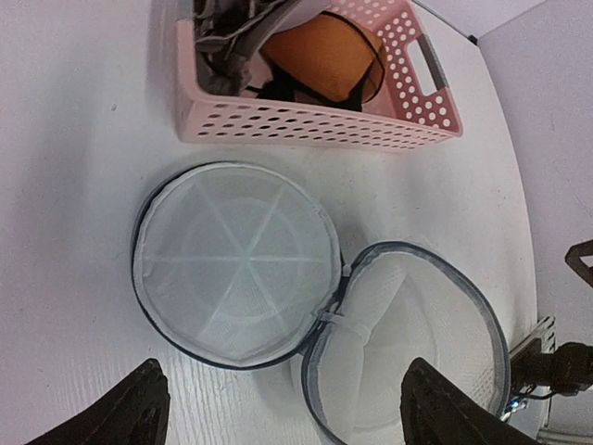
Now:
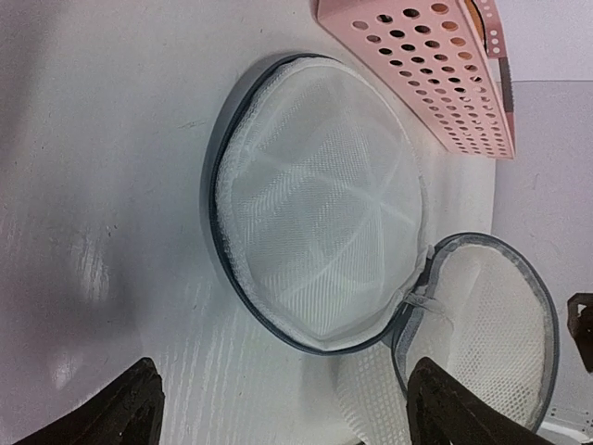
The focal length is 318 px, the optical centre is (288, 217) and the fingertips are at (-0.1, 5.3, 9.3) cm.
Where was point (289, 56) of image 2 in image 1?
[158, 188]
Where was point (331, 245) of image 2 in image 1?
[213, 298]
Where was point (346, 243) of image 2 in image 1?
[225, 294]
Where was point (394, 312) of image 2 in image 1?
[310, 330]
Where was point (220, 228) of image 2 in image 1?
[143, 305]
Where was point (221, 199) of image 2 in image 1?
[138, 291]
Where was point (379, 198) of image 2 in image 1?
[248, 256]
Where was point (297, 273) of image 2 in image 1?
[196, 321]
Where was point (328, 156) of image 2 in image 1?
[198, 243]
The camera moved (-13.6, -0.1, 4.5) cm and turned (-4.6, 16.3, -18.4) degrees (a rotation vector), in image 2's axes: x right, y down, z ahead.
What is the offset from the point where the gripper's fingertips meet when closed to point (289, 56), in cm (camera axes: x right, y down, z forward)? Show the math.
In image 1: (158, 188)
Lens distortion: large, but it mostly cancels out here
With the camera's turn undone = (158, 188) rotated by (4.6, -16.3, 18.4) degrees = (58, 91)
Disparity in x = 58 − 289 = -231 px
Pixels from centre = 58 − 288 = -230 px
Depth = (focal length × move right − pixels from centre × move ahead) / disparity = (318 × (-13.6) − (-230) × 4.5) / (-231) = (-4324.8 − (-1035)) / (-231) = -3289.8 / (-231) = 14.2 cm
Right of the camera ≈ 0.0 cm
Down from the camera ≈ -7.9 cm
Offset = (right, down, depth) − fingertips = (0.0, -7.9, 14.2) − (-0.1, 5.3, 9.3) = (0.1, -13.2, 4.9) cm
Between the fingers? no
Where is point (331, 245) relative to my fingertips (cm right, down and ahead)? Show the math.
In image 1: (213, 298)
Lens distortion: small
With the camera's turn undone = (213, 298) rotated by (4.6, -16.3, 18.4) degrees = (90, 234)
Disparity in x = 90 − 331 = -241 px
Pixels from centre = 90 − 288 = -198 px
Depth = (focal length × move right − pixels from centre × move ahead) / disparity = (318 × (-13.6) − (-198) × 4.5) / (-241) = (-4324.8 − (-891)) / (-241) = -3433.8 / (-241) = 14.2 cm
Right of the camera = (x − centre x) × depth / focal length = (331 − 288) × 14.2 / 318 = 1.9 cm
Down from the camera = (y − centre y) × depth / focal length = (245 − 217) × 14.2 / 318 = 1.3 cm
Offset = (right, down, depth) − fingertips = (1.9, 1.3, 14.2) − (-0.1, 5.3, 9.3) = (2.0, -4.0, 4.9) cm
Between the fingers? no
